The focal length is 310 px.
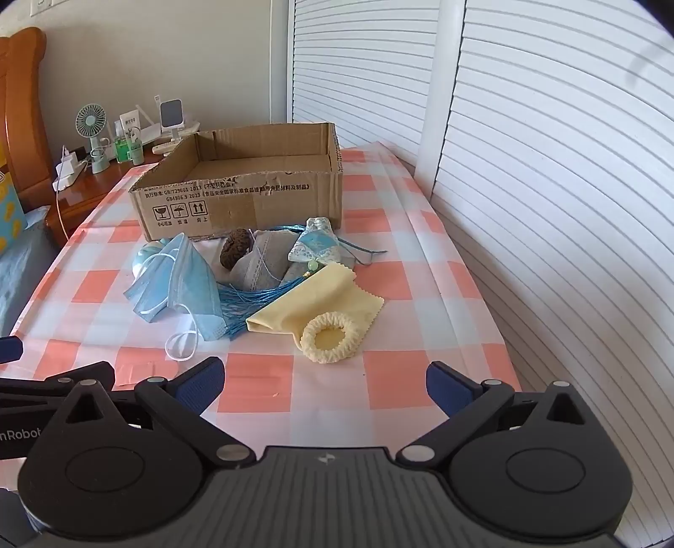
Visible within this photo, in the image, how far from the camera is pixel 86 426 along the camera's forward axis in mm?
53

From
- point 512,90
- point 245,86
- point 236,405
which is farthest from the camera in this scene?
point 245,86

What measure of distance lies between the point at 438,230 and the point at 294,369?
25.9cm

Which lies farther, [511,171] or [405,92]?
[405,92]

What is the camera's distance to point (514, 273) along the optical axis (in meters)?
0.392

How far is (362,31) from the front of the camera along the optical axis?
527mm

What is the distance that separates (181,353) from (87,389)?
18.9 centimetres

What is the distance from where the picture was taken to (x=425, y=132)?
1.495 ft

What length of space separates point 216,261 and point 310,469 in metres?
0.313

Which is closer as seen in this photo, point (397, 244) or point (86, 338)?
point (86, 338)

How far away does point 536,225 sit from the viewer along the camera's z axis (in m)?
0.335

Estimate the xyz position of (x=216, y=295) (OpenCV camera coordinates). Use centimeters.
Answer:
(-9.9, 0.5, 27.4)

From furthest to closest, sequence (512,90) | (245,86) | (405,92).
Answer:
(245,86), (405,92), (512,90)

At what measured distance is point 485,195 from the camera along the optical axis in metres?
0.401

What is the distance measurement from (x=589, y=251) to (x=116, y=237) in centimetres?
61.6

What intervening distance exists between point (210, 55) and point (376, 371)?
1.105 m

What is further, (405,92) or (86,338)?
(405,92)

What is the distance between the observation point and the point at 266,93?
3.205 ft

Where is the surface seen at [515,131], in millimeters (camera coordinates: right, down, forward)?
(243, -203, 311)

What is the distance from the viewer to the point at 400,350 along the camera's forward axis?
0.255 m

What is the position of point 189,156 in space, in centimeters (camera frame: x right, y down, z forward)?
(-23.7, -23.1, 47.4)

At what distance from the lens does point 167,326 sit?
26.8 cm

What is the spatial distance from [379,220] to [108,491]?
1.294 ft
